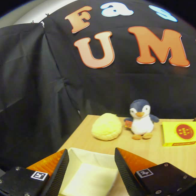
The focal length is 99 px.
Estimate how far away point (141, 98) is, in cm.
63.9
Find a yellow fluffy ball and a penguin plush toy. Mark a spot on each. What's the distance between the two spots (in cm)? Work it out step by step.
Yellow fluffy ball: at (106, 127), depth ≈ 47.4 cm
Penguin plush toy: at (140, 119), depth ≈ 44.0 cm
Gap in the image plane ≈ 17.3 cm
Depth gap = 47.4 − 44.0 = 3.4 cm
Total distance = √(gap in the image plane² + depth gap²) = √(17.3² + 3.4²) = 17.6 cm
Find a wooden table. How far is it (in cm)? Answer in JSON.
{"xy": [165, 154], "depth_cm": 31.9}
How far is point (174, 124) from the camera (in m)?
0.413
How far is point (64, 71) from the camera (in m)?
0.895
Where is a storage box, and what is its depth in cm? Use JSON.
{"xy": [89, 175], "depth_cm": 33.1}
